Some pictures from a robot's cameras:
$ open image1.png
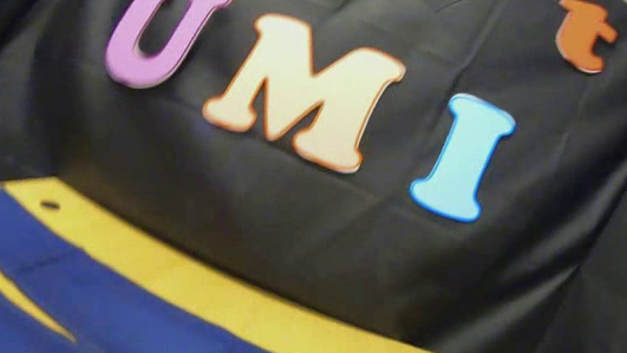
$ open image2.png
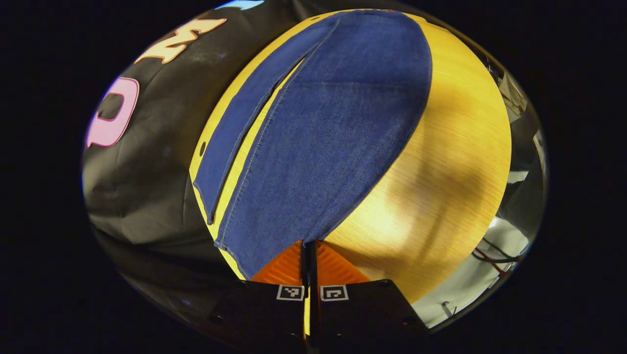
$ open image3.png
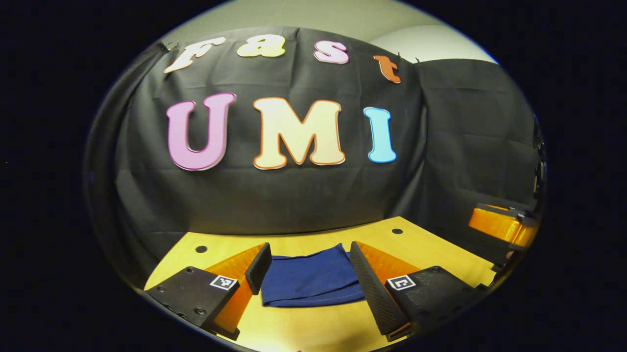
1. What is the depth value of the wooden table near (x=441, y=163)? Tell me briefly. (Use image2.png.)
Depth: 0.089 metres.
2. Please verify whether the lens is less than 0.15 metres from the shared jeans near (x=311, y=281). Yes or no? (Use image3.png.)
No.
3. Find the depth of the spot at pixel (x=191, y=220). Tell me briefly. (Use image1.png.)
0.837 metres, roughly.
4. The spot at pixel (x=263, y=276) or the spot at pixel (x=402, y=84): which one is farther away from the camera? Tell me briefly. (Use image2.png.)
The spot at pixel (x=402, y=84) sits farther back.
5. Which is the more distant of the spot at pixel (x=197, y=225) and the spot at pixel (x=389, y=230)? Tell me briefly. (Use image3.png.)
I'd go with the spot at pixel (x=389, y=230).
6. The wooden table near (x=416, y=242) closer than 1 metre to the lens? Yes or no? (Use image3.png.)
Yes.
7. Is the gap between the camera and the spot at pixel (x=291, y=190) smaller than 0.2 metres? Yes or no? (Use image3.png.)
No.
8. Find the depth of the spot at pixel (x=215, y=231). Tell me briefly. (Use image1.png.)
Depth: 0.830 metres.
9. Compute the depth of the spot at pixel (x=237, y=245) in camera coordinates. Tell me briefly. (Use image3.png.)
The camera is 0.504 metres from the spot at pixel (x=237, y=245).
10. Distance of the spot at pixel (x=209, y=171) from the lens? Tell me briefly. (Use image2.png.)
The spot at pixel (x=209, y=171) sits about 0.307 metres away.
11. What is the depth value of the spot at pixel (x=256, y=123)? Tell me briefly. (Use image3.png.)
I'd estimate 0.456 metres.
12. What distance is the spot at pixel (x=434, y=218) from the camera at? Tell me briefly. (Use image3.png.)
About 0.636 metres from the camera.
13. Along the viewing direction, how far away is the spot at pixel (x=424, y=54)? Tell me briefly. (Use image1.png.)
0.764 metres.
